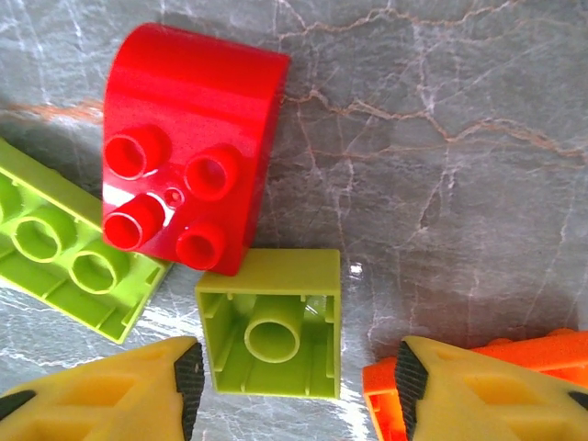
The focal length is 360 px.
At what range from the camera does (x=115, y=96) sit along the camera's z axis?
6.8 centimetres

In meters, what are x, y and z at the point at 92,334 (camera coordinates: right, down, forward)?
(-0.068, 0.039, 0.118)

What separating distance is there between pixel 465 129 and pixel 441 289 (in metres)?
0.04

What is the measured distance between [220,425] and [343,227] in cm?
9.0

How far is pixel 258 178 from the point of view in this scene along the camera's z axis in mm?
77

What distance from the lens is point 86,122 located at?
0.09 meters

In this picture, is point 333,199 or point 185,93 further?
point 333,199

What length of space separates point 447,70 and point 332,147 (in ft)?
0.10

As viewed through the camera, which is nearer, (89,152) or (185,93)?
(185,93)

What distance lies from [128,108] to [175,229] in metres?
0.03

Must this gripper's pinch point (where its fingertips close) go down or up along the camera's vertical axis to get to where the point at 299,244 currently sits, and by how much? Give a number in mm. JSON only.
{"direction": "up", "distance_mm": 28}

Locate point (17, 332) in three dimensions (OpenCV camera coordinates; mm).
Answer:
(-96, 39, 122)

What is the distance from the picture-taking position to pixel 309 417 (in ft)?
0.40

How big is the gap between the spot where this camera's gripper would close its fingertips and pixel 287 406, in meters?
0.04

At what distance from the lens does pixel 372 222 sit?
0.09 m

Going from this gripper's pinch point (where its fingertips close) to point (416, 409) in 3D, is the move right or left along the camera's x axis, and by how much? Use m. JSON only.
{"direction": "right", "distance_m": 0.026}

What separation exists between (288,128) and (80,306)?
75 mm

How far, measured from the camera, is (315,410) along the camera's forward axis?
12.1 cm

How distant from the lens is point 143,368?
0.234 feet

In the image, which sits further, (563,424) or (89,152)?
(89,152)

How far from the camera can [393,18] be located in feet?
0.24

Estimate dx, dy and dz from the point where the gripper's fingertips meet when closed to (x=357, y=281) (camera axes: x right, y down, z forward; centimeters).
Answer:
(1.6, -1.7, 0.6)

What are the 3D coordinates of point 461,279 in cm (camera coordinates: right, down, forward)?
(4.4, 1.7, 9.6)

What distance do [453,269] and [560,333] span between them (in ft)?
0.11

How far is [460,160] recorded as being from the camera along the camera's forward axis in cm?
8.4
